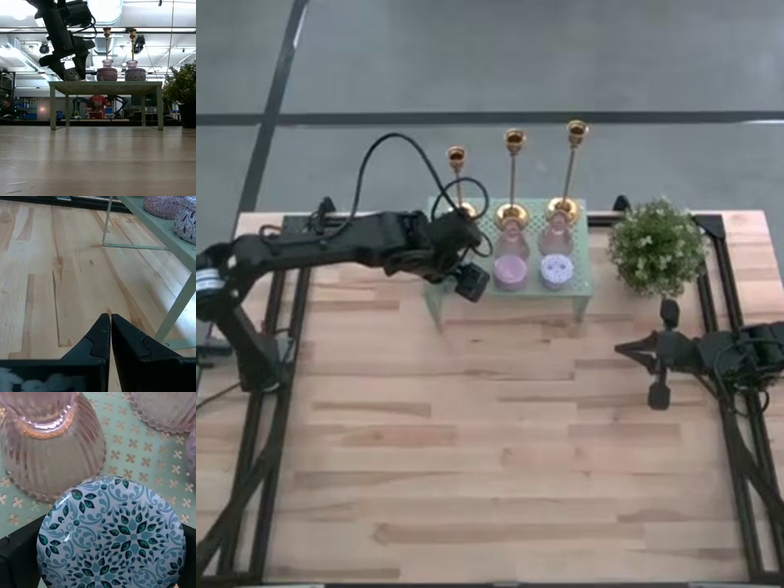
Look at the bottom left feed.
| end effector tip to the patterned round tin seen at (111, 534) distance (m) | 0.036 |
